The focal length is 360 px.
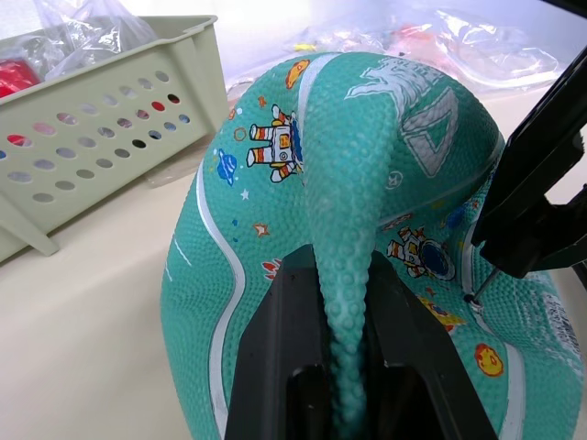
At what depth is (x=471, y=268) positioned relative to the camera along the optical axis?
0.430ft

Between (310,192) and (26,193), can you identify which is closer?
(310,192)

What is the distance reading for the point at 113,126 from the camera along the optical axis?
0.29 m

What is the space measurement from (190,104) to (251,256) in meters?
0.26

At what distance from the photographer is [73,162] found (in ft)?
0.89

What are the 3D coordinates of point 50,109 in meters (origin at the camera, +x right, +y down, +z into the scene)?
(-0.166, -0.077, 0.246)

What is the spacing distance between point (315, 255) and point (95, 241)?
26.6 centimetres

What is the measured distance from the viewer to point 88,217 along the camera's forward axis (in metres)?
0.30

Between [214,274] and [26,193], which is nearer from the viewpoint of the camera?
[214,274]

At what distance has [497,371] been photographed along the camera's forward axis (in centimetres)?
9.8

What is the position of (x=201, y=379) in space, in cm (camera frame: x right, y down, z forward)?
(-2.5, 4.3, 9.7)

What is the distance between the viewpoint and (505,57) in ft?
1.55

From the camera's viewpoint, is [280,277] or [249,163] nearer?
[280,277]

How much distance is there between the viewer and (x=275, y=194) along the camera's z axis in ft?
0.40

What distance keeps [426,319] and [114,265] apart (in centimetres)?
25.1

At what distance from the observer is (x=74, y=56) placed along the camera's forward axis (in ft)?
1.01
